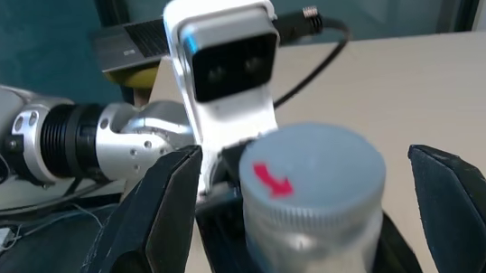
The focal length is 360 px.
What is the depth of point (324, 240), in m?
0.12
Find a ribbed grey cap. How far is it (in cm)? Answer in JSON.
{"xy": [313, 177], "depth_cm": 13.0}
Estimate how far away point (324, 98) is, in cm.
56.1
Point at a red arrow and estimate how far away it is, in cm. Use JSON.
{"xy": [281, 187], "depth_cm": 12.6}
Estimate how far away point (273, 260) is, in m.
0.14
